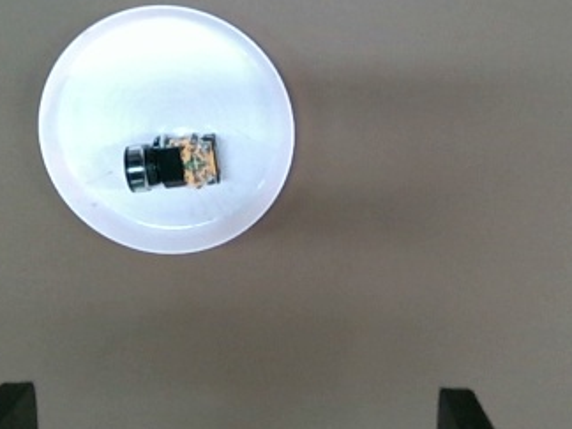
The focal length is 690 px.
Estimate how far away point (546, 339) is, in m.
0.563
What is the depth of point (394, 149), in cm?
52.3
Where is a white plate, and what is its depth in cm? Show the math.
Location: (149, 73)
Edge pixels: (39, 129), (293, 129)
Size in pixels = 293 - 39 = 254 px
True size ≈ 18.5 cm
Distance from the camera = focal length * true size / size in pixels = 690 * 18.5 / 254 = 50.3 cm
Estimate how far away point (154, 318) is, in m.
0.553
